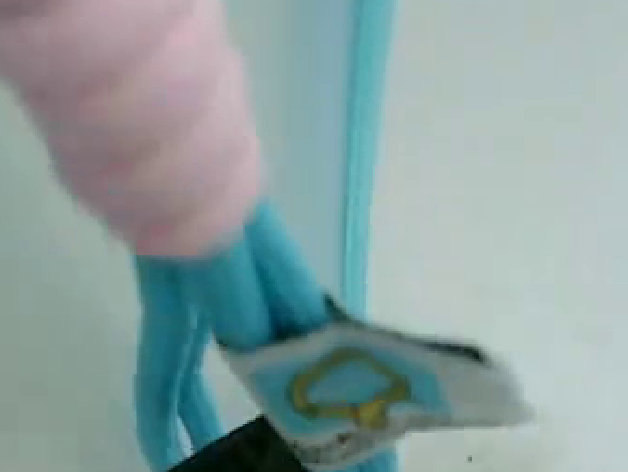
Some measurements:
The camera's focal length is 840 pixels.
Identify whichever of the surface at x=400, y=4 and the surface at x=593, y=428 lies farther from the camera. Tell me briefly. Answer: The surface at x=400, y=4.
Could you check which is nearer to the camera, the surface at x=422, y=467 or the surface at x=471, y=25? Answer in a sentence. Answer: The surface at x=422, y=467 sits closer.
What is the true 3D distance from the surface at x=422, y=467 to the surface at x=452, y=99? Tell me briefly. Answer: Around 0.183 metres.
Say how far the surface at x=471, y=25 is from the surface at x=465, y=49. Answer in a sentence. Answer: They're about 0.022 metres apart.
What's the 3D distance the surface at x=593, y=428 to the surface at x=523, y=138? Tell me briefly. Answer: Estimated: 0.141 metres.
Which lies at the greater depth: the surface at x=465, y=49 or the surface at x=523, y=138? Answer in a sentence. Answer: The surface at x=465, y=49, it's more distant.
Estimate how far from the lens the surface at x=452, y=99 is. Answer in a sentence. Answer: It's 0.360 metres away.
